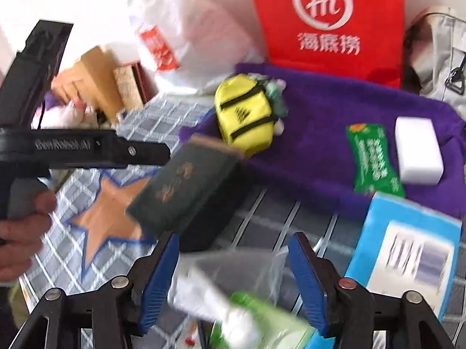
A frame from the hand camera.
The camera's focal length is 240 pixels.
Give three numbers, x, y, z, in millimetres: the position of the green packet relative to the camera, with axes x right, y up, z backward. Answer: (163, 18, -242)
